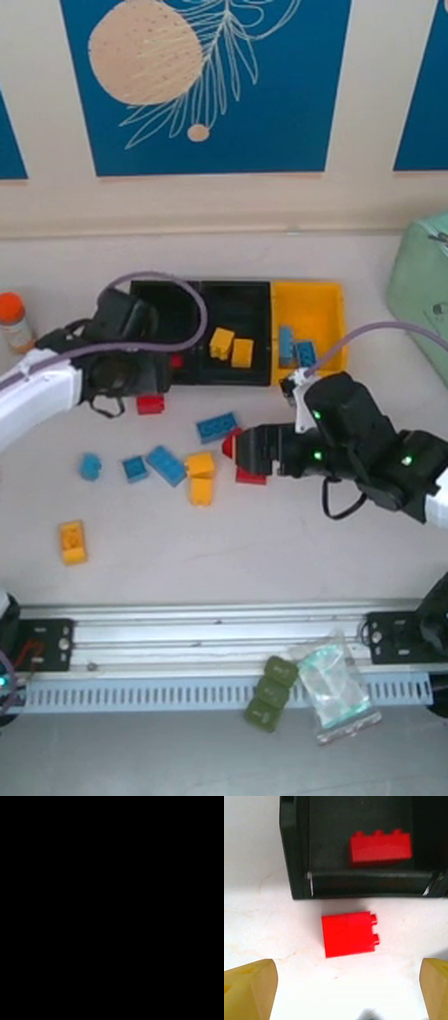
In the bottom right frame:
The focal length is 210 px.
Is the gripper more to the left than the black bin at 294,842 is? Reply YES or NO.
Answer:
NO
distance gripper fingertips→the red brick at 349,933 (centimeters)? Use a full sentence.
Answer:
The Euclidean distance from the gripper fingertips to the red brick at 349,933 is 6.8 cm.
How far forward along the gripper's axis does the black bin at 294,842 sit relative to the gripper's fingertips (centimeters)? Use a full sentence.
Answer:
The remaining forward travel before the fingers are even with the black bin at 294,842 is 5.4 cm.
